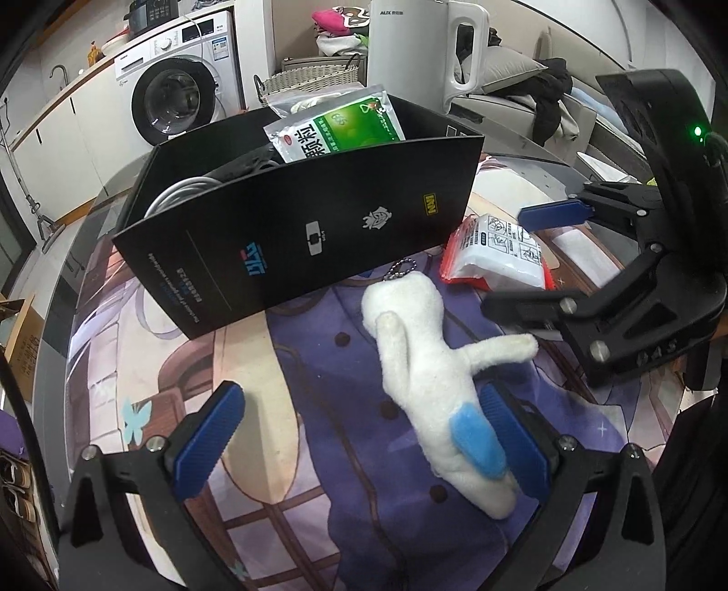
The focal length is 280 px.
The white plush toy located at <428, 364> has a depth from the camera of 10.1 cm.
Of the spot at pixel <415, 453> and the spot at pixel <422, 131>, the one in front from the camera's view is the spot at pixel <415, 453>.
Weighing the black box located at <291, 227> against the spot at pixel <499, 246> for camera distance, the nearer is the black box located at <291, 227>.
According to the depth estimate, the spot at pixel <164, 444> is 6.0 cm from the camera.
